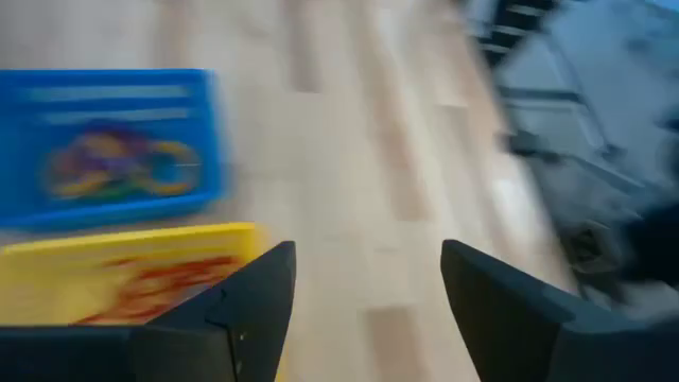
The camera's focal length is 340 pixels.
In the left-right direction, the blue basket near column 53, row 100 is displaced from the claw by 23cm to the left.
The approach-axis offset between the TCP and the blue basket near column 53, row 100 is 17cm.
Depth-wise, along the approach, the yellow basket near column 102, row 279 lies in front of the fingers by 11cm.
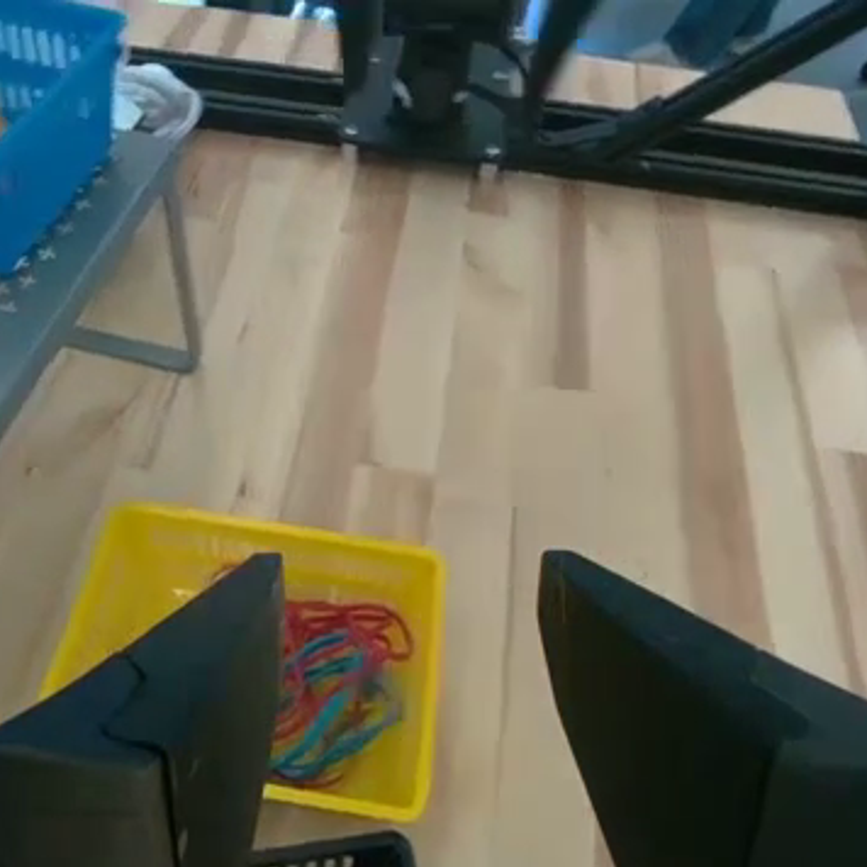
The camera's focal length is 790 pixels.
In the left-right direction, the blue basket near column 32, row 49 is displaced from the claw by 14cm to the left.
The approach-axis offset between the TCP and the blue basket is 27cm.
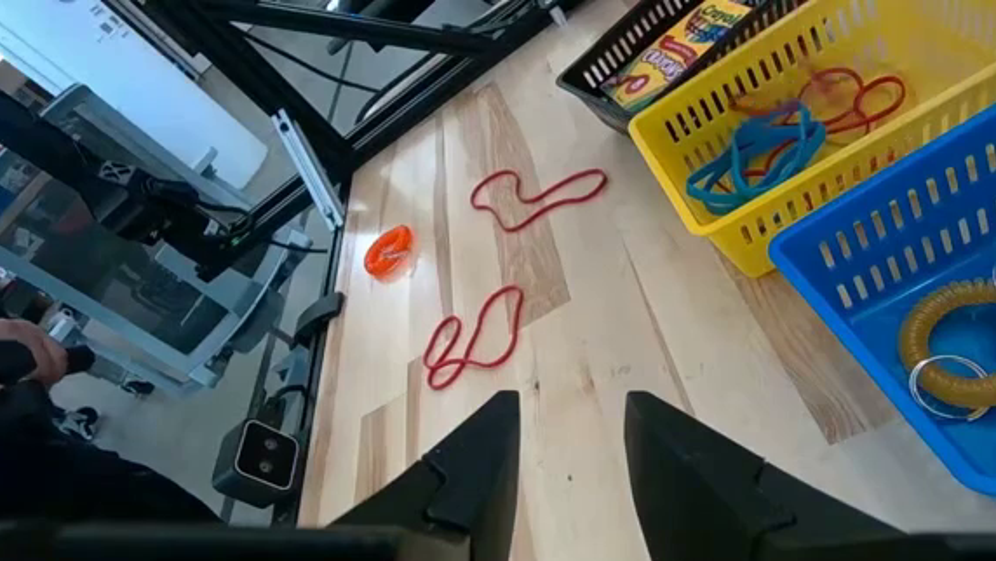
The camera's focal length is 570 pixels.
In the left-right direction, the black basket near column 641, row 33 is displaced from the claw by 7cm to the right.
The approach-axis offset between the TCP and the yellow basket near column 965, row 49 is 19cm.
